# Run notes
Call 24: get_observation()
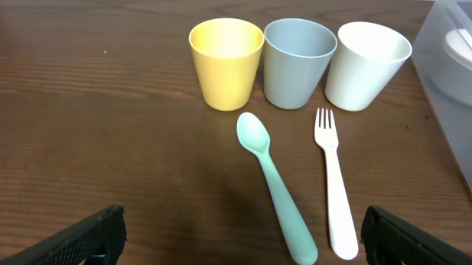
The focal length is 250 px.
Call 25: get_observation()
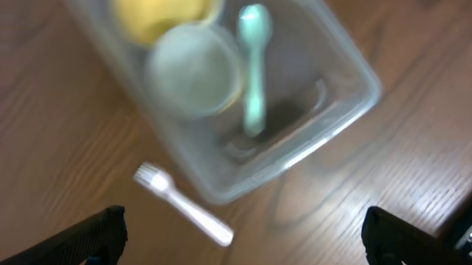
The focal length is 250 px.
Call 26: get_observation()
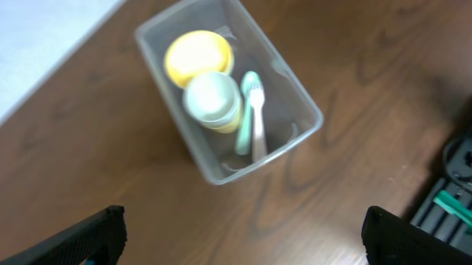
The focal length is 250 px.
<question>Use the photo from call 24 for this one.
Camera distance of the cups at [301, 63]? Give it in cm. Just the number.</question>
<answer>24.0</answer>
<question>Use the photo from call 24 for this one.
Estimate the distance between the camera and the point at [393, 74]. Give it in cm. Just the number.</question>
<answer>25.7</answer>
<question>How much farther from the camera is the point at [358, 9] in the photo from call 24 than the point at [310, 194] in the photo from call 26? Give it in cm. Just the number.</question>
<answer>8.8</answer>
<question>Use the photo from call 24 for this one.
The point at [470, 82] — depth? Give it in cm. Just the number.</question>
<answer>24.1</answer>
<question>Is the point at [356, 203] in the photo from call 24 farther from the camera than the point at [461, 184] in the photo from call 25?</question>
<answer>Nope.</answer>
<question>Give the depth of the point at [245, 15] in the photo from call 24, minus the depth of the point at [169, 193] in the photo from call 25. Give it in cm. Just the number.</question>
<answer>11.2</answer>
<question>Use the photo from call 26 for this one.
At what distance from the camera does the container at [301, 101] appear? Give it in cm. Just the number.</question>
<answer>36.9</answer>
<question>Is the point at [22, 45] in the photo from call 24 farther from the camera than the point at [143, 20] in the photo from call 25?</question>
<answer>Yep.</answer>
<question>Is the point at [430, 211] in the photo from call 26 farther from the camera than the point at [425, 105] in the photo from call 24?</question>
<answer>Yep.</answer>
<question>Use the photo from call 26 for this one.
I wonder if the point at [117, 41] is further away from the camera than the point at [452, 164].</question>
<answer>Yep.</answer>
